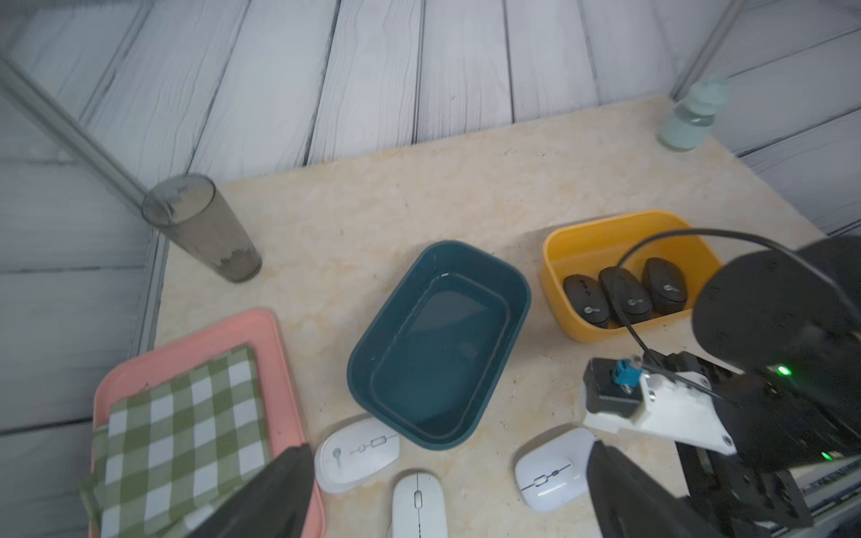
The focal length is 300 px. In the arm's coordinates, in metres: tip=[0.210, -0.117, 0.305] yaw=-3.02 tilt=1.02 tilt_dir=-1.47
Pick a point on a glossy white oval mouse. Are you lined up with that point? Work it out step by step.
Glossy white oval mouse: pixel (417, 499)
Going straight down, the gripper lands at: (429, 471)
Error right in the picture ≈ -0.012 m
Error up in the picture ≈ -0.025 m
Picture right, in the arm's axes = (cos(yaw), sin(yaw)) = (cos(-3.02), sin(-3.02)) = (-0.993, -0.121)
Picture up, in the arm's axes = (-sin(yaw), cos(yaw)) = (0.121, -0.993)
Move = error right · picture right + error up · picture up = -0.012 · (-0.993, -0.121) + (-0.025) · (0.121, -0.993) = (0.009, 0.026) m
Goal = tip + move = (0.210, -0.117) + (0.009, 0.026) = (0.219, -0.091) m
Distance to move = √(0.009² + 0.026²) = 0.028 m
Lined up (within 0.02 m)? 0.028 ≥ 0.02, so no
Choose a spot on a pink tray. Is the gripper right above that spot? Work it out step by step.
Pink tray: pixel (252, 327)
Going straight down, the gripper lands at: (429, 471)
Error right in the picture ≈ -0.251 m
Error up in the picture ≈ 0.162 m
Picture right, in the arm's axes = (cos(yaw), sin(yaw)) = (cos(-3.02), sin(-3.02)) = (-0.993, -0.121)
Picture up, in the arm's axes = (-sin(yaw), cos(yaw)) = (0.121, -0.993)
Move = error right · picture right + error up · picture up = -0.251 · (-0.993, -0.121) + 0.162 · (0.121, -0.993) = (0.269, -0.130) m
Goal = tip + move = (0.210, -0.117) + (0.269, -0.130) = (0.479, -0.247) m
Distance to move = √(0.269² + (-0.130)²) = 0.299 m
Lined up (within 0.02 m)? 0.299 ≥ 0.02, so no
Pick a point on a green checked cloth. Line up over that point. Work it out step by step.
Green checked cloth: pixel (184, 447)
Going straight down, the gripper lands at: (429, 471)
Error right in the picture ≈ -0.275 m
Error up in the picture ≈ 0.020 m
Picture right, in the arm's axes = (cos(yaw), sin(yaw)) = (cos(-3.02), sin(-3.02)) = (-0.993, -0.121)
Picture up, in the arm's axes = (-sin(yaw), cos(yaw)) = (0.121, -0.993)
Move = error right · picture right + error up · picture up = -0.275 · (-0.993, -0.121) + 0.020 · (0.121, -0.993) = (0.275, 0.013) m
Goal = tip + move = (0.210, -0.117) + (0.275, 0.013) = (0.485, -0.104) m
Distance to move = √(0.275² + 0.013²) = 0.275 m
Lined up to begin with (within 0.02 m)? 0.275 ≥ 0.02, so no
